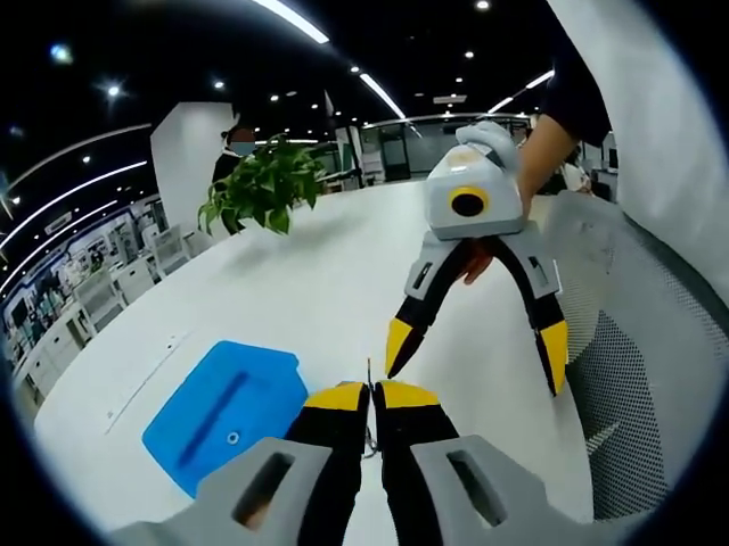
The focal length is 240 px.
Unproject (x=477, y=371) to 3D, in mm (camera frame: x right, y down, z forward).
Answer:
(108, 97, 209)

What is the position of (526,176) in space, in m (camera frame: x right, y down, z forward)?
(0.163, -0.101, 0.196)

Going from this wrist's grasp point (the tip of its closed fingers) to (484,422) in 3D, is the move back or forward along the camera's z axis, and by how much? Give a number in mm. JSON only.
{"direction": "forward", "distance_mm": 42}

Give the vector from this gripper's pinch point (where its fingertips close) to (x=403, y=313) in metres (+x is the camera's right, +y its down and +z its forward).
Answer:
(0.024, -0.026, 0.079)

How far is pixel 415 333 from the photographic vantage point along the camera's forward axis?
0.186 metres

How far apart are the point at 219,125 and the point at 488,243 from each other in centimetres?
392.2

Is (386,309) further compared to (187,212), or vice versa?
(187,212)

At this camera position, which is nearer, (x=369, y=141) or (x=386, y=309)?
(x=386, y=309)

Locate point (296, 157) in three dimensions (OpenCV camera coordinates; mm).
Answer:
(-207, -330, 603)

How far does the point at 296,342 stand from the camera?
30.0 centimetres

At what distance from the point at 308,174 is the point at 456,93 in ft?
18.232

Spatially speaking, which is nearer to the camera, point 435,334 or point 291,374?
point 291,374

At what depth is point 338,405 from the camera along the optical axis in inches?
3.30

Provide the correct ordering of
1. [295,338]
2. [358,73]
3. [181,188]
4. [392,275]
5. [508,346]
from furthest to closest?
[358,73] → [181,188] → [392,275] → [295,338] → [508,346]

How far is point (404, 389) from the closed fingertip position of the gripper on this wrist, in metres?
0.022

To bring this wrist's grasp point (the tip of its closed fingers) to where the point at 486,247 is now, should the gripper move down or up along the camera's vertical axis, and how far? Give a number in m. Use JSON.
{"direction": "up", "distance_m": 0.081}

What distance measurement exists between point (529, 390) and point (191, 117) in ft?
12.527

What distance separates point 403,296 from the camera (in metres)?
0.358

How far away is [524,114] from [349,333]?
6.778m

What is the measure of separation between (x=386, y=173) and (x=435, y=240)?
228.21 inches

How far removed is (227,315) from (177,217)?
3.044 m

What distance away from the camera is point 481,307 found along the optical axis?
296 millimetres

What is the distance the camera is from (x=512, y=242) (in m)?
0.161

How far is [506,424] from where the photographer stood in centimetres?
14.8

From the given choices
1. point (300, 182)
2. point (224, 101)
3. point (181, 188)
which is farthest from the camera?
point (224, 101)

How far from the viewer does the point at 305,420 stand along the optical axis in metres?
0.070

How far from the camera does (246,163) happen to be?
0.595m
